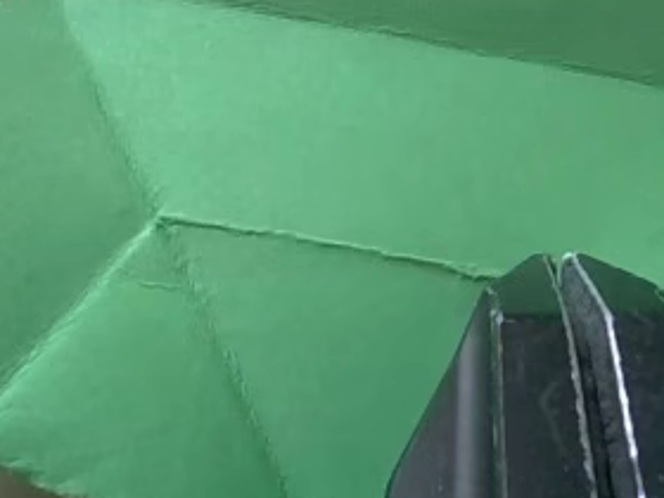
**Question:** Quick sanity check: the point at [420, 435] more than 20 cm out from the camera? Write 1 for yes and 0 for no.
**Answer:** 0

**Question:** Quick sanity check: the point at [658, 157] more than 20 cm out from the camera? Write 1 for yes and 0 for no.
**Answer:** 0

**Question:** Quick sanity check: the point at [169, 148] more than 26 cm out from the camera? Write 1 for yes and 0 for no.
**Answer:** 0

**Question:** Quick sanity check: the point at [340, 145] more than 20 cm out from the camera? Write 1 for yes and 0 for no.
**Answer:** 0

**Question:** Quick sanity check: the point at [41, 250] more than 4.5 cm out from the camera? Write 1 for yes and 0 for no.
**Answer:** 1

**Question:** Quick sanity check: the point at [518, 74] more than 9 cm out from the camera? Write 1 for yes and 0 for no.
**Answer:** 1

